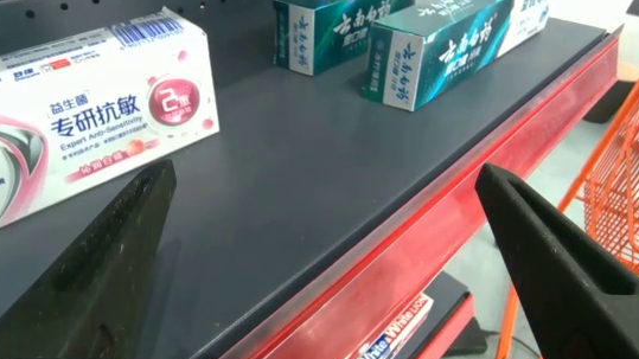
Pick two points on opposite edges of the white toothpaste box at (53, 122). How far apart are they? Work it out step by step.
True size ≈ 7.8 cm
Endpoints: (32, 48), (74, 195)
Apparent size = sqrt((74 - 32)^2 + (195 - 48)^2) = 153 px
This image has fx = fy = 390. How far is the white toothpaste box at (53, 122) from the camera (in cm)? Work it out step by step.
Distance = focal length * true size / apparent size = 390 * 7.8 / 153 = 19.9 cm
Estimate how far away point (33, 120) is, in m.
0.19
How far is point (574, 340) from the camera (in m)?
0.08
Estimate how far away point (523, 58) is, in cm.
34.6
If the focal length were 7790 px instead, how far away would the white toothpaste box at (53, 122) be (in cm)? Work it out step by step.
Distance = focal length * true size / apparent size = 7790 * 7.8 / 153 = 397.1 cm
